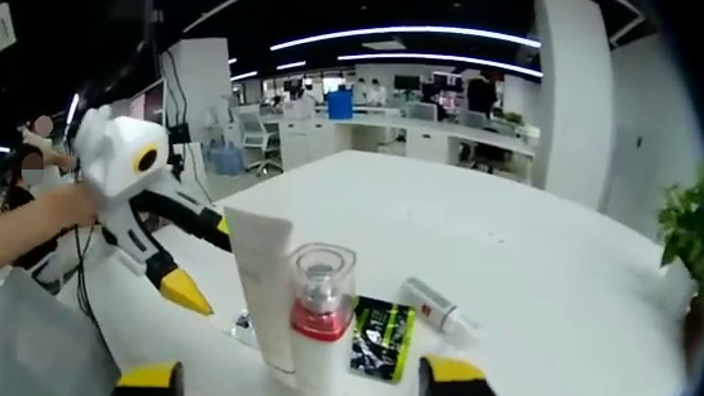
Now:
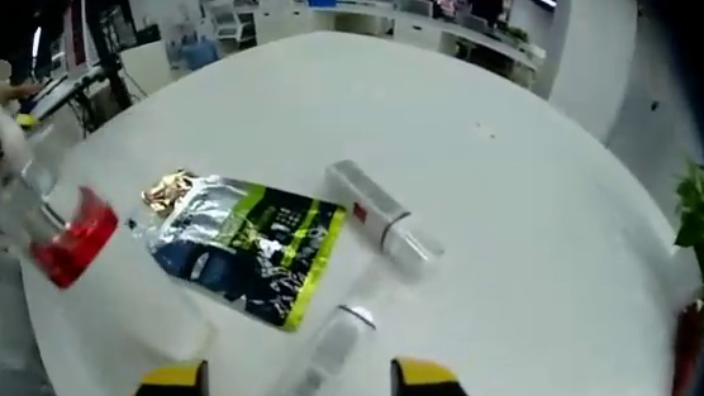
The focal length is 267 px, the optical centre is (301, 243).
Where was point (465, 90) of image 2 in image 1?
[477, 203]
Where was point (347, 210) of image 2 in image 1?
[416, 310]
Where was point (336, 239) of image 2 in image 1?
[412, 328]
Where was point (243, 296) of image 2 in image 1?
[361, 365]
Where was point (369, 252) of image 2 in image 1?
[434, 334]
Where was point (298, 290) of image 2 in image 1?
[396, 359]
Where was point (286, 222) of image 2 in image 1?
[379, 318]
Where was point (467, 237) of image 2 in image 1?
[491, 316]
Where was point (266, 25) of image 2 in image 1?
[291, 138]
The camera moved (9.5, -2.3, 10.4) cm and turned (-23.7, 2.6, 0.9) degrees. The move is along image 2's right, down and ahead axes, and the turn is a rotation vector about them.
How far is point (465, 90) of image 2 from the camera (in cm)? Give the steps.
In image 1: (477, 203)
Lens distortion: too large to triangulate
Depth by eye ≈ 42.3 cm
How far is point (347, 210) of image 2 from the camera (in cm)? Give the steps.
In image 1: (416, 310)
Lens distortion: too large to triangulate
Depth by eye ≈ 22.6 cm
